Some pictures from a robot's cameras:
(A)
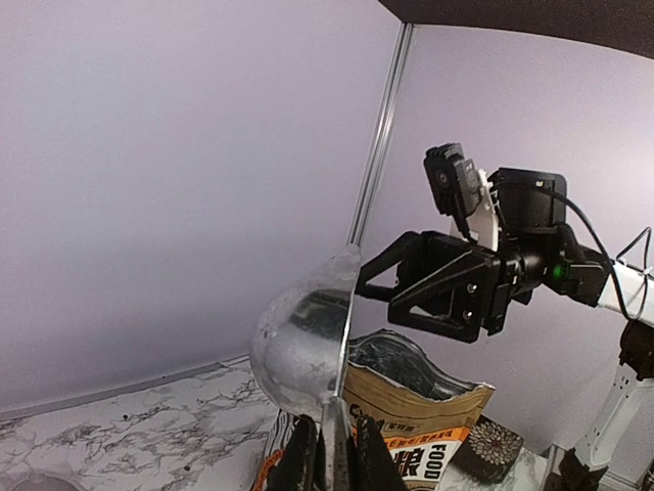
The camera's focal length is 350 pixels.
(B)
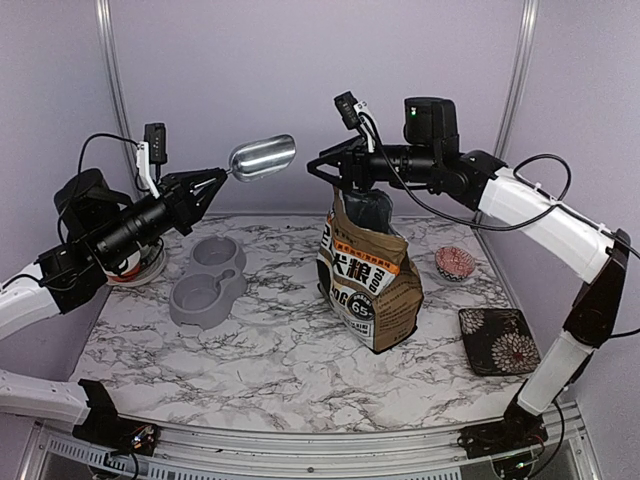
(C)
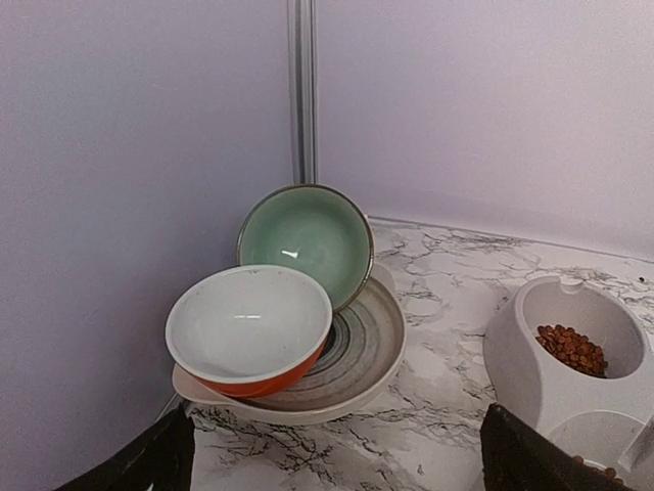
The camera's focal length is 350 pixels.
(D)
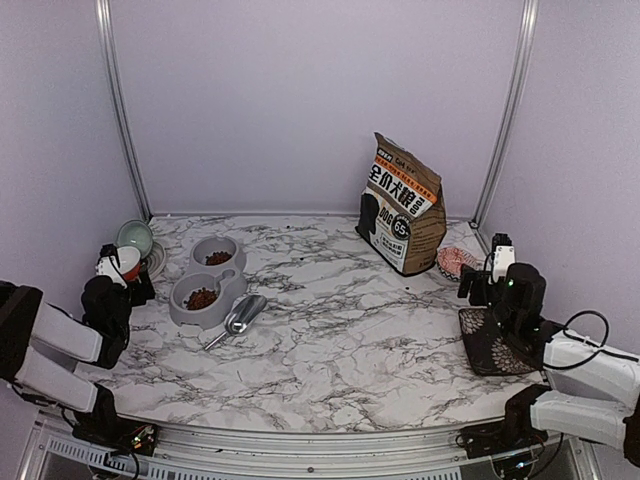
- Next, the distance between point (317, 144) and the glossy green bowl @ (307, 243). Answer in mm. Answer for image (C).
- 243 mm
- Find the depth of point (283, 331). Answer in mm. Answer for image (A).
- 118 mm
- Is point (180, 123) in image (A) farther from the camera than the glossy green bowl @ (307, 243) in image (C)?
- yes
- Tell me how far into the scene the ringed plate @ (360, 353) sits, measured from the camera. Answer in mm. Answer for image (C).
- 271 mm
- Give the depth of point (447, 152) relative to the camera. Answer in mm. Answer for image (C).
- 461 mm
